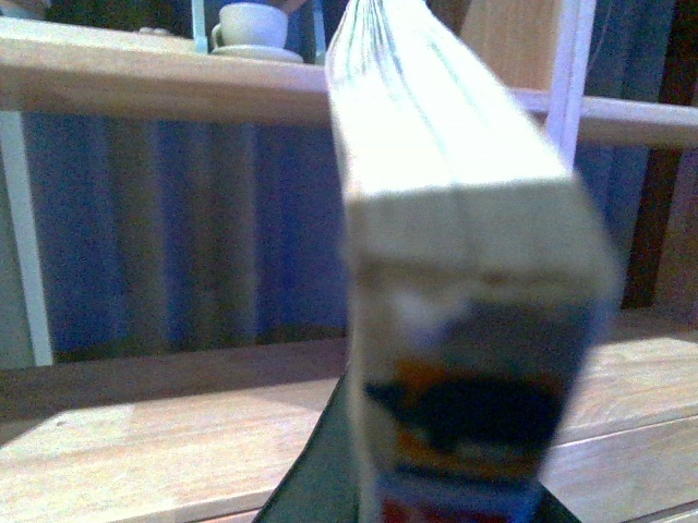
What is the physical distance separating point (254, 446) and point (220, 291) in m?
0.365

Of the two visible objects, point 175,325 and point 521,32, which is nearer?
point 521,32

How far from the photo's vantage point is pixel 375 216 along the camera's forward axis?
0.230 feet

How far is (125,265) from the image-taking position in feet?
2.241

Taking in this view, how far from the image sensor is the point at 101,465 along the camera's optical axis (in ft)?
1.270

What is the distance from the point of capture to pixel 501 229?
0.214 feet

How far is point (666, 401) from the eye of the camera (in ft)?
1.710

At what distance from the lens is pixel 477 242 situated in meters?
0.065

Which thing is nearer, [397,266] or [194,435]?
[397,266]

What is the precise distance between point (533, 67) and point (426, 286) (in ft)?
1.305

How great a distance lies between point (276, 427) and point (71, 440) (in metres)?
0.198

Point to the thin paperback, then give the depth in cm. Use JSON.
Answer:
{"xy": [458, 274], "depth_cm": 6.5}

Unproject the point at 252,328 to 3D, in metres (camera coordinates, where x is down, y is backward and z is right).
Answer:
(0.108, -0.766, -0.168)

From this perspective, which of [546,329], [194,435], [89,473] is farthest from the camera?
[194,435]

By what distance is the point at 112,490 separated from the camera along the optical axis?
0.358 m

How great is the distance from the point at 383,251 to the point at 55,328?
0.768 m

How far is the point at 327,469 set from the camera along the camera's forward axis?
6.3cm

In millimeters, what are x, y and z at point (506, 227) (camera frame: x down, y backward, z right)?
(-6, -65, 24)
